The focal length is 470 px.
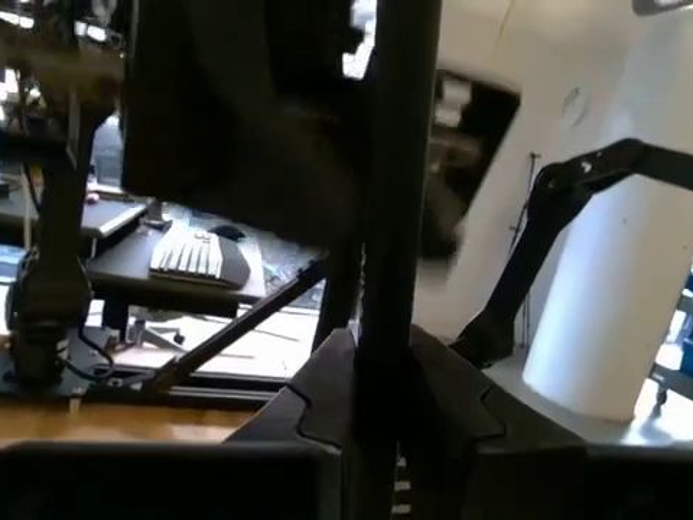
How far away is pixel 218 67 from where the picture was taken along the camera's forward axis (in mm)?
116

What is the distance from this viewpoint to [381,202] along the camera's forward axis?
86 mm

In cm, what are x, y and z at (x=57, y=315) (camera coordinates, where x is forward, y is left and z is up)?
(52.8, 34.5, -6.6)

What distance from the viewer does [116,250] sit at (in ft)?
3.29

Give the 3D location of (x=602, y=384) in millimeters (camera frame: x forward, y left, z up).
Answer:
(3330, -1758, -862)

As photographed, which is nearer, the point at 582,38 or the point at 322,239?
the point at 322,239

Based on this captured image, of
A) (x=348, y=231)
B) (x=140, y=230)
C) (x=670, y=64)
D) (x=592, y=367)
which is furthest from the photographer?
(x=592, y=367)

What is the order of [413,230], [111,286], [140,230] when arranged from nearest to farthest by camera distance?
[413,230]
[111,286]
[140,230]

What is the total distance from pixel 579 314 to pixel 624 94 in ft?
4.86

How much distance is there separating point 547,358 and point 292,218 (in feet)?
12.36

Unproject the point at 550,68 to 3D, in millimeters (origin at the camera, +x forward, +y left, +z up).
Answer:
(3202, -1347, 1270)

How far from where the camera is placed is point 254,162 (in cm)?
12.1

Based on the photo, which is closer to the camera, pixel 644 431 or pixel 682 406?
pixel 644 431

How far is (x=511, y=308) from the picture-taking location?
29.61 inches

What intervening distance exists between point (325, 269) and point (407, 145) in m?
0.55

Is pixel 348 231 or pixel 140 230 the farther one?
pixel 140 230

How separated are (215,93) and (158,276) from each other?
86.7cm

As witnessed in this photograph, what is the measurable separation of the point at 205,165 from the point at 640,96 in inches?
143.90

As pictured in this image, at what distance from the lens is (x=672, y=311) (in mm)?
3271

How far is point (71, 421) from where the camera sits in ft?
1.72

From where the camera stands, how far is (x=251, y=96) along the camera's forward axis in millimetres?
117

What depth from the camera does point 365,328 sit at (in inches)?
3.46

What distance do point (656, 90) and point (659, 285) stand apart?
1220 millimetres
